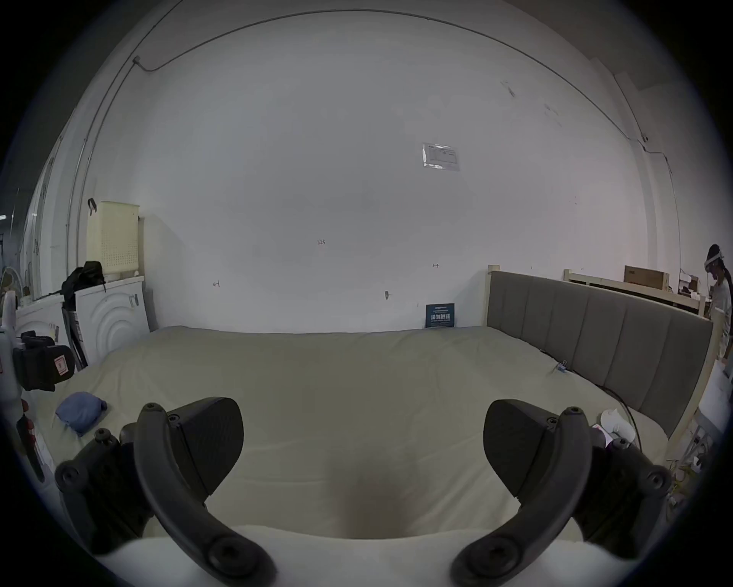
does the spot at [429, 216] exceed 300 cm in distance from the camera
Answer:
No
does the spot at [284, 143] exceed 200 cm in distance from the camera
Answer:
No
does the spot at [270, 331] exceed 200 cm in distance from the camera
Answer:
No
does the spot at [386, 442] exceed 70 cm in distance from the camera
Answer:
No
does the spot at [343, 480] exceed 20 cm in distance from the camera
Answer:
Yes
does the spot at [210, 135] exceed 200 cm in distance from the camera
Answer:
No
